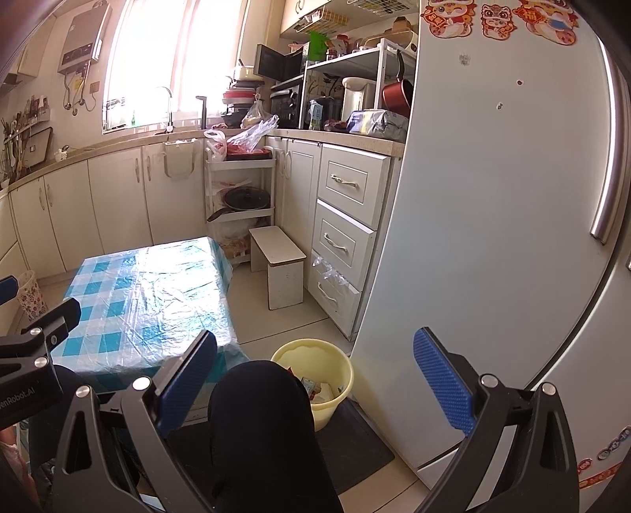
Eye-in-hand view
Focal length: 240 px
### Point to a round yellow plastic bucket, then give the depth in inches.
(x=342, y=365), 24.8 inches

### Give me the depth of the white refrigerator near (x=493, y=237). Answer in a sentence.
The depth of the white refrigerator near (x=493, y=237) is 11.0 inches.

### Which is further into the scene, pixel (x=450, y=305) or pixel (x=516, y=223)? Answer in a sentence.
Between pixel (x=450, y=305) and pixel (x=516, y=223), the object deeper in the scene is pixel (x=450, y=305).

